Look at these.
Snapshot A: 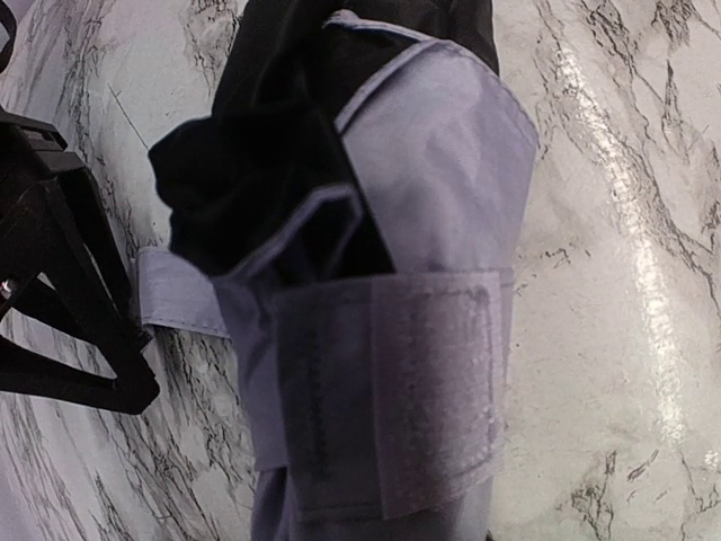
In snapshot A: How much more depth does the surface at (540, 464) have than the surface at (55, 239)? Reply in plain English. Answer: About 2.6 cm.
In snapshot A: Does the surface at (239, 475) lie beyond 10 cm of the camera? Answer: Yep
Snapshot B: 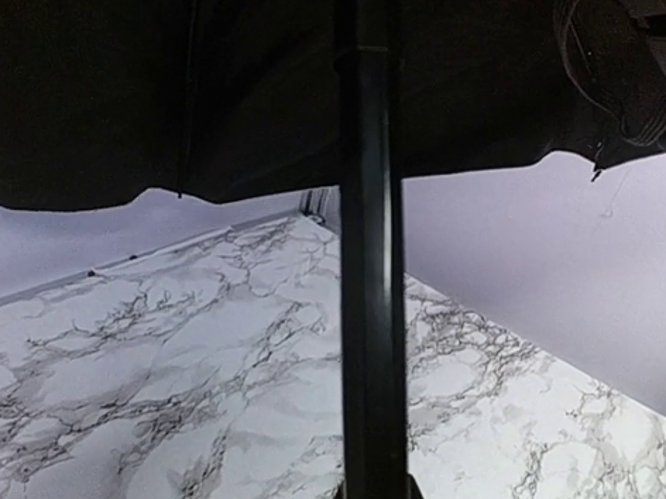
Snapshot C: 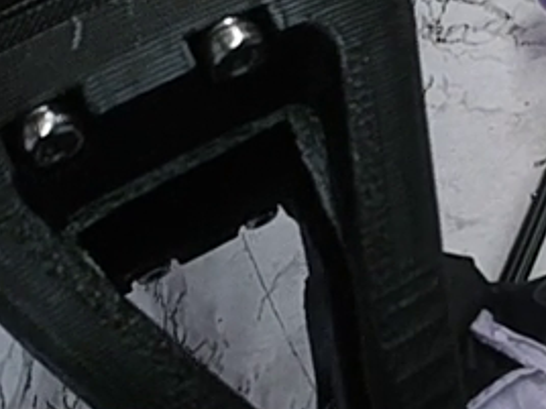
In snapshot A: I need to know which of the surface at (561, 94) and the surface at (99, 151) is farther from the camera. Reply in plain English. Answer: The farther one is the surface at (99, 151).
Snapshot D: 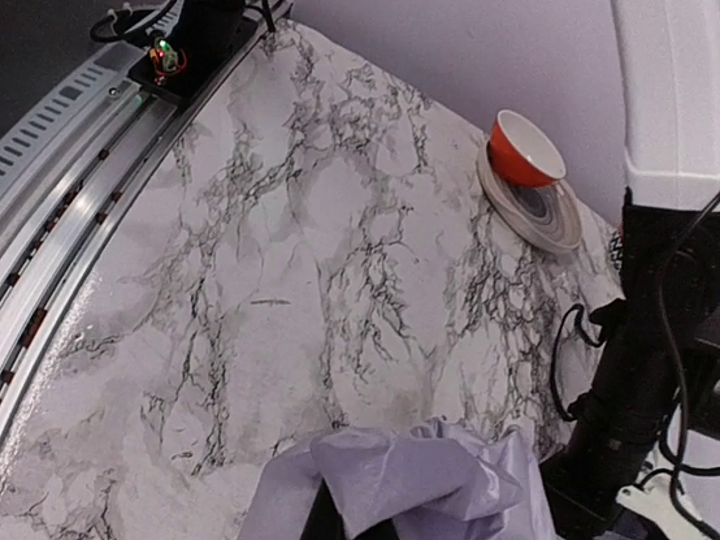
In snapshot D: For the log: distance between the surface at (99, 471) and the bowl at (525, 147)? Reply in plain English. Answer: Roughly 56.8 cm.
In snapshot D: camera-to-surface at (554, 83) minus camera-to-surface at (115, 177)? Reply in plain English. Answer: Something like 29.9 cm.
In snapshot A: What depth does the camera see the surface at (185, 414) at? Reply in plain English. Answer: Its depth is about 14.4 cm.
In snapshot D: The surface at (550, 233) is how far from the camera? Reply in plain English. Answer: Depth: 54.8 cm.
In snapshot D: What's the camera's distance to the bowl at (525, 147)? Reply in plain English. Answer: I'd estimate 54.7 cm.
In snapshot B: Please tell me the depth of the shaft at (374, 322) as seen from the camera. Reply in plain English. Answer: Estimated at 5.4 cm.
